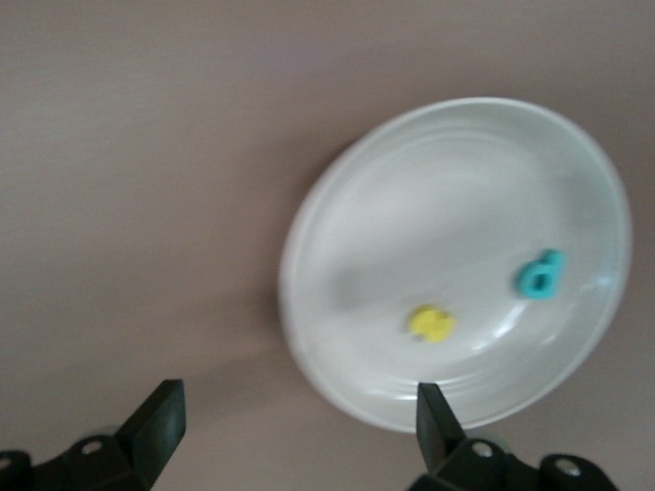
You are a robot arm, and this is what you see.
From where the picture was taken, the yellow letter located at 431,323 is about 9.7 inches away.
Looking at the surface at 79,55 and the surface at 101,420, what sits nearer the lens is the surface at 79,55.
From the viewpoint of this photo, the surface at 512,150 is 8.6 inches away.
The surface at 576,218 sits 9.2 inches from the camera.
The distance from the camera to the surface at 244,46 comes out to 7.7 inches.
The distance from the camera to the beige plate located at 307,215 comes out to 7.9 inches.
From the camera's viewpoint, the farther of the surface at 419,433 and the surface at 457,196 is the surface at 457,196.
